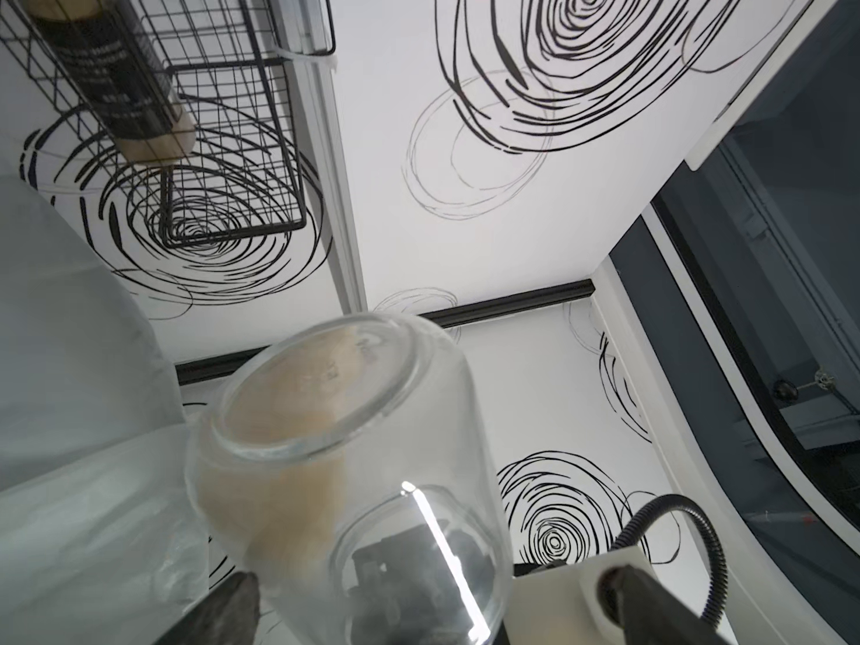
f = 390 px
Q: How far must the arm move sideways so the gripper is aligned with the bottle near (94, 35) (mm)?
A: Left by 135 mm
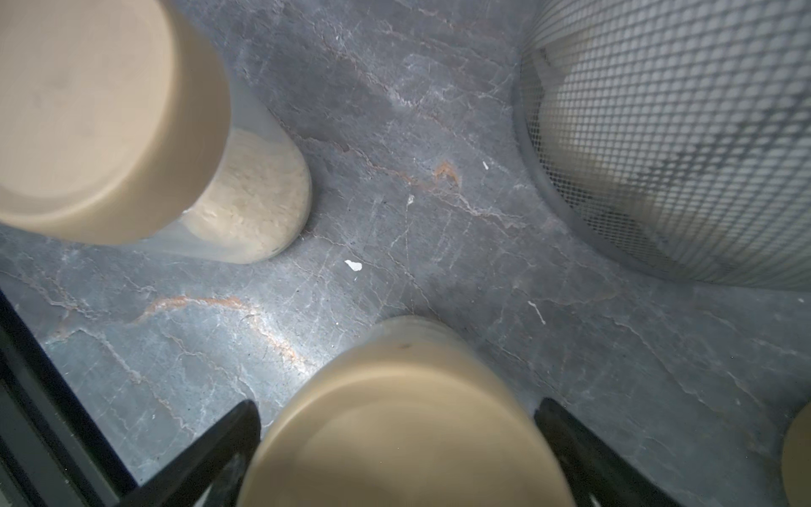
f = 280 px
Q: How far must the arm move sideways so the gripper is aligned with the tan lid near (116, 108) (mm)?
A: Left by 82 mm
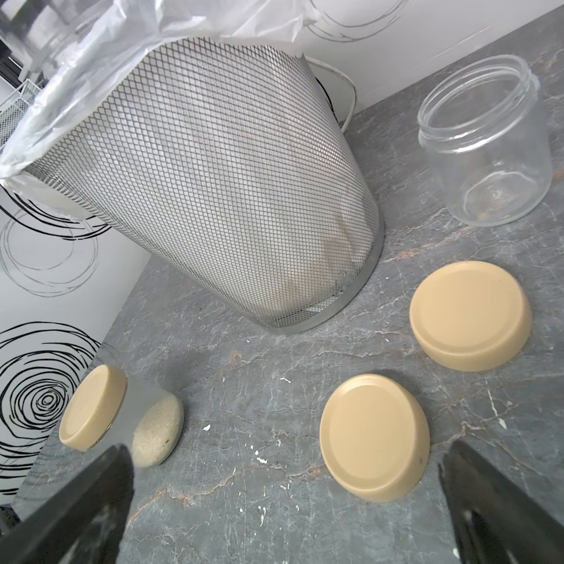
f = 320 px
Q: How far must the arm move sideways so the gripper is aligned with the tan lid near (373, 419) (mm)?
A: Right by 63 mm
